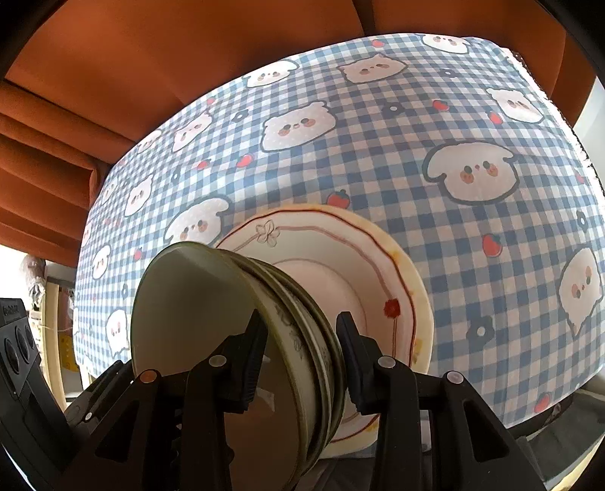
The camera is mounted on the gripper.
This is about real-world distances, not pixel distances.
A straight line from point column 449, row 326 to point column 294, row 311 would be 6.0in long.
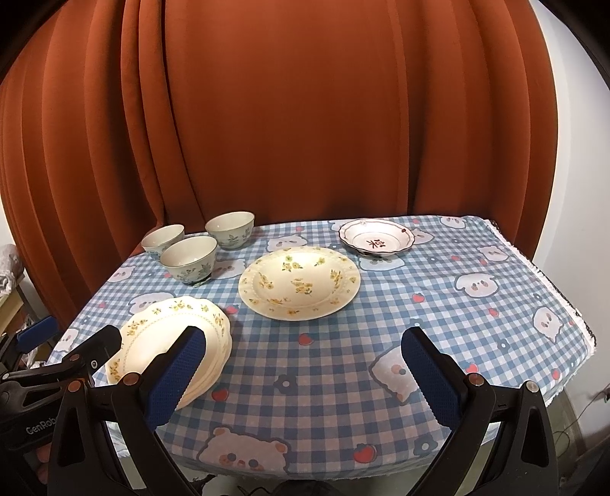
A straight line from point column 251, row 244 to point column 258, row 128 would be 11.8in long.
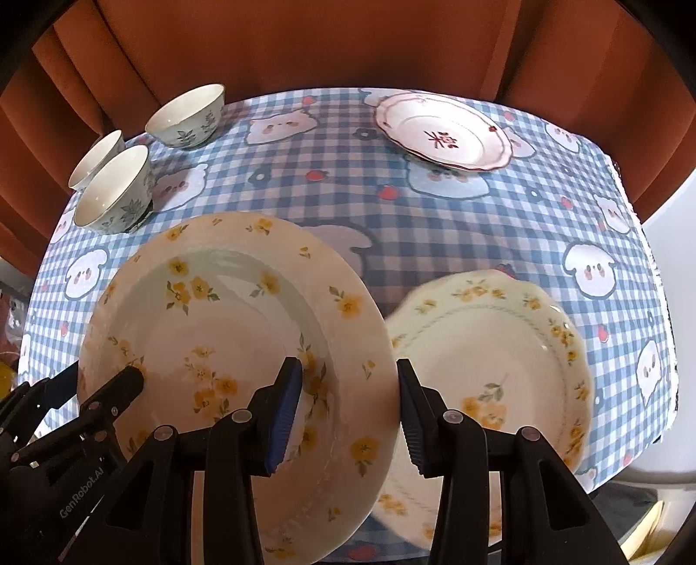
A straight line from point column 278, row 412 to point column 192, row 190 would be 12.0in long.
